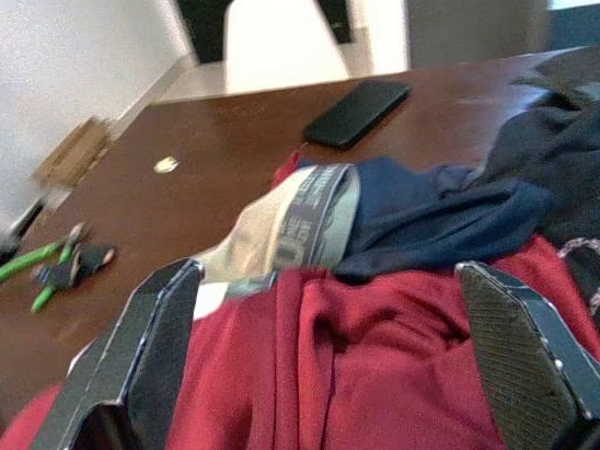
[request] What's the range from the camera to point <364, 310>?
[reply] 20.5 centimetres.
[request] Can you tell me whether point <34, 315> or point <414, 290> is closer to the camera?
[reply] Point <414, 290>.
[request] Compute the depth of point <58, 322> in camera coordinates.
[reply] 45.1 centimetres.
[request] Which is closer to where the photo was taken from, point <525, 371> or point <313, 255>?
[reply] Point <525, 371>.
